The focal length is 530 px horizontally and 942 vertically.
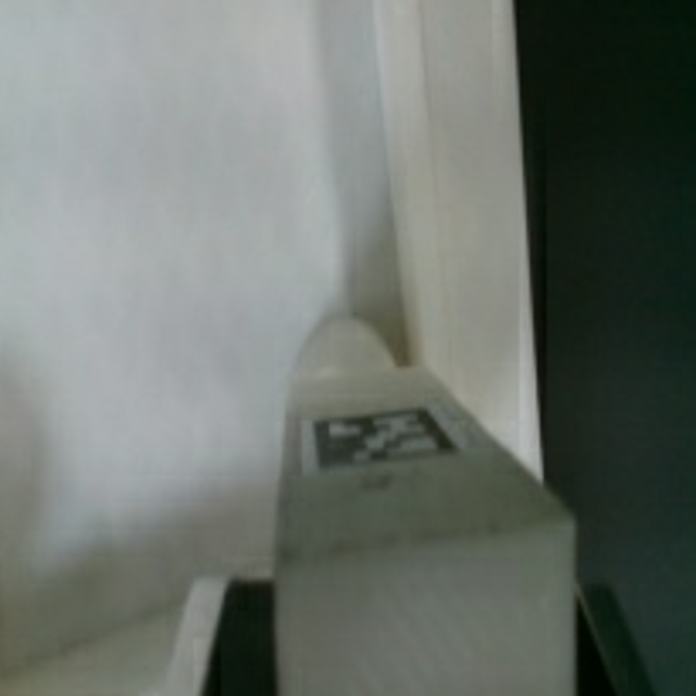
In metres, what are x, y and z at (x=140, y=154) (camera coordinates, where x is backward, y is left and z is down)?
(-0.136, 0.052, -0.027)

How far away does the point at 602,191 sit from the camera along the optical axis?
0.503ft

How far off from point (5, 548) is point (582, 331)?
0.165 m

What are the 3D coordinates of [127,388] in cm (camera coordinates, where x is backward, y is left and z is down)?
(-14.4, 5.8, 0.6)

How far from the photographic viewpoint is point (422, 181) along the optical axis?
0.392ft

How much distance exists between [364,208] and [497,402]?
0.045 metres

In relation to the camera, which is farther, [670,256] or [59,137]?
[670,256]

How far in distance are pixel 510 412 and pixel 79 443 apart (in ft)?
0.366

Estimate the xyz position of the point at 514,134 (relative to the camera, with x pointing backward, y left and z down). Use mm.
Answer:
(-120, -38, -27)

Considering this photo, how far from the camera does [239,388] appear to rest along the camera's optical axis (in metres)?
0.147

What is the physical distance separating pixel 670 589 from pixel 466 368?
0.100 meters

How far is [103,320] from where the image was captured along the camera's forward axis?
0.141 meters

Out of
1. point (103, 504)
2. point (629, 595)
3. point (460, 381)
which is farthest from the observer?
point (629, 595)

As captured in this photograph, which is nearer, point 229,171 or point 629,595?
point 229,171

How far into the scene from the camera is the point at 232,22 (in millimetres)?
134

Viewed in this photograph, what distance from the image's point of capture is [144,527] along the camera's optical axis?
0.150 m

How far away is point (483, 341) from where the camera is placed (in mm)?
126

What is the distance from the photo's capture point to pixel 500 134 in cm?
12.0

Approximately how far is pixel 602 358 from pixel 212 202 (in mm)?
116

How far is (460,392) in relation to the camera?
12.7 cm

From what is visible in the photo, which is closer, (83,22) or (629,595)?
(83,22)

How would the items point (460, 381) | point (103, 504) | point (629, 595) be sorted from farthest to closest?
point (629, 595) → point (103, 504) → point (460, 381)

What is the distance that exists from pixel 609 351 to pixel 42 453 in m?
0.161
